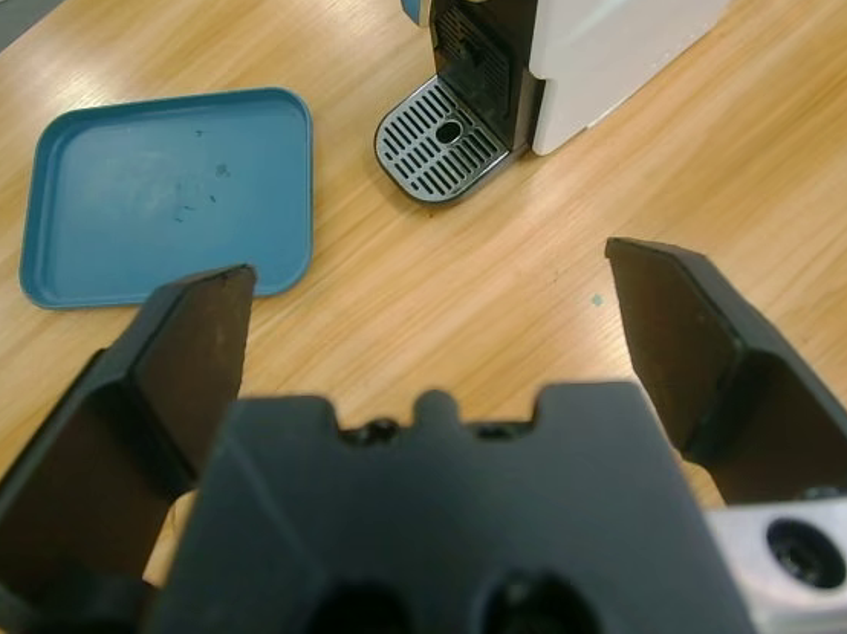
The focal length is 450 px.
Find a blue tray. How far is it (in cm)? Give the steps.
Location: (171, 199)
Endpoints: (28, 208), (312, 188)
Span in the image = sqrt((312 - 28)^2 + (208 - 188)^2) = 285 px
True span: about 24.1 cm
Depth = focal length * true span / span in the image = 450 * 24.1 / 285 = 38.1 cm
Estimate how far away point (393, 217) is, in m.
0.345
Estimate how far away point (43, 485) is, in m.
0.059
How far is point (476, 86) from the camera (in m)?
0.295
